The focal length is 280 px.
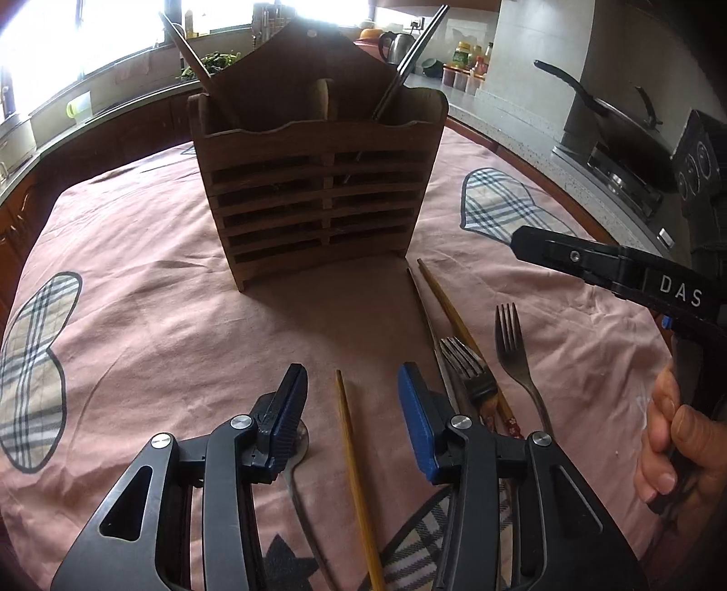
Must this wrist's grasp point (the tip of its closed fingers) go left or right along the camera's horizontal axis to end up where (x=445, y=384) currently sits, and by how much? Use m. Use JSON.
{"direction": "right", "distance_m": 0.059}

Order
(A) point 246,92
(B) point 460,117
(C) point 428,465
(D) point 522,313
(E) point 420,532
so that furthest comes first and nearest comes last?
(B) point 460,117 → (D) point 522,313 → (A) point 246,92 → (E) point 420,532 → (C) point 428,465

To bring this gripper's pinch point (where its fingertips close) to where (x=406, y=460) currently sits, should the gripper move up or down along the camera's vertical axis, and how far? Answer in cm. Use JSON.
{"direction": "down", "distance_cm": 5.2}

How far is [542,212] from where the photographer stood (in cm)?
30.5

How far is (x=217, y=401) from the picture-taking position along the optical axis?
14.1cm

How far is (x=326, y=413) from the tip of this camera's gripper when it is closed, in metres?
0.035

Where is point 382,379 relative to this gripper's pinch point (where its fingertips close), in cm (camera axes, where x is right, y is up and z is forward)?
(2.0, -1.3, 3.0)

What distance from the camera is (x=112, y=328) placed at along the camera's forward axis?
0.155 m

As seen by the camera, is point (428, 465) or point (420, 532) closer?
point (428, 465)

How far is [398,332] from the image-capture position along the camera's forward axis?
18.2 centimetres

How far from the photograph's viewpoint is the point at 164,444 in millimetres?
62

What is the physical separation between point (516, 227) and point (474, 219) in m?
0.059

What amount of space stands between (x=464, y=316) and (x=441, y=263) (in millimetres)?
55

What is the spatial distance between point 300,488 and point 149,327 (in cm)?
14.7

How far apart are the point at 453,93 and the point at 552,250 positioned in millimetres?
859

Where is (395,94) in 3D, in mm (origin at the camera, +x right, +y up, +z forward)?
(33, 146, 160)

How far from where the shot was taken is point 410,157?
0.520ft

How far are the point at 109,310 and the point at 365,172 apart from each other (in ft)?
0.718

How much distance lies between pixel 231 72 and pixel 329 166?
0.314 feet

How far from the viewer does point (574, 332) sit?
0.189 metres

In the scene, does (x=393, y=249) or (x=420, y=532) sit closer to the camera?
(x=420, y=532)

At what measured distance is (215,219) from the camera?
14.4 cm

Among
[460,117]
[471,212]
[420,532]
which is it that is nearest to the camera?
[420,532]

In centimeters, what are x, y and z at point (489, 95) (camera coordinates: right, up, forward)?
(45.7, 66.6, 65.6)

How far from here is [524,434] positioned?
0.455ft

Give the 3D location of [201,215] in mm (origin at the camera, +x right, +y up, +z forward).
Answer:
(-146, 81, 241)

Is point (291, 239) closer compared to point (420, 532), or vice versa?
point (420, 532)
